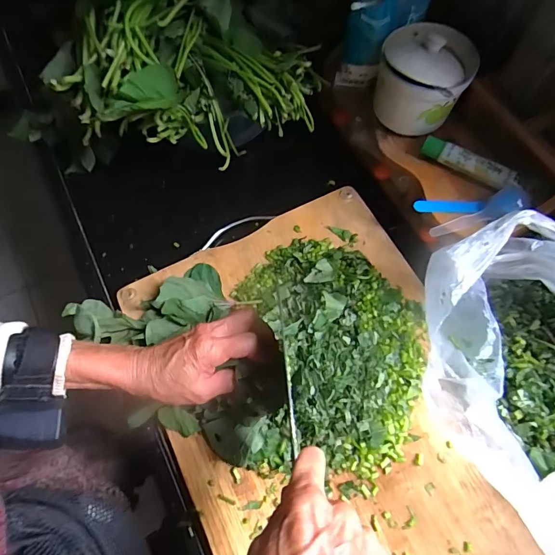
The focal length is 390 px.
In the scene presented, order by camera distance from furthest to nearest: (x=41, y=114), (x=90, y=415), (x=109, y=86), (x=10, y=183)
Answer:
1. (x=10, y=183)
2. (x=90, y=415)
3. (x=41, y=114)
4. (x=109, y=86)

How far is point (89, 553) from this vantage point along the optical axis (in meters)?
0.28

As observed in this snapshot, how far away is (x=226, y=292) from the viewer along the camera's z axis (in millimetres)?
458

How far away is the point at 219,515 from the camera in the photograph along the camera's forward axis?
1.225ft

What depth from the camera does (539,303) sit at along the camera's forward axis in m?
0.40

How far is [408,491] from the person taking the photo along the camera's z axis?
380mm

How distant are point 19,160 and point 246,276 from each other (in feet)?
5.41

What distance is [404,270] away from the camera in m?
0.46

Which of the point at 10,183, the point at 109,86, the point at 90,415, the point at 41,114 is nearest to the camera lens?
the point at 109,86

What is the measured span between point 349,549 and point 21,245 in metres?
2.10

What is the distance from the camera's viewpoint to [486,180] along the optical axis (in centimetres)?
43.0

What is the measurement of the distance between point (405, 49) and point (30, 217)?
1.90 m

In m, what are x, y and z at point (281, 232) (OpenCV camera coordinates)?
(0.005, -0.057, 0.489)

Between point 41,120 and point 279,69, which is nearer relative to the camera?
point 279,69

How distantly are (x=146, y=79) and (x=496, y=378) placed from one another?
1.415 ft

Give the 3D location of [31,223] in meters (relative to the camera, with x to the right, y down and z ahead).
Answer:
(-1.155, -0.252, 1.815)

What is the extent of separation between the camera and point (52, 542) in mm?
275

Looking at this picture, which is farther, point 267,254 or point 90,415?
point 90,415

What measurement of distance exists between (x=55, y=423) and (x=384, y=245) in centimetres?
38.4

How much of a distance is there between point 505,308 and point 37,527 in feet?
1.50

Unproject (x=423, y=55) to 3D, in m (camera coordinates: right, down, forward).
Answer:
(0.152, -0.232, 0.404)

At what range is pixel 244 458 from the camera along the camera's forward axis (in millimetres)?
364

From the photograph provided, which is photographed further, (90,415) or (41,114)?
(90,415)
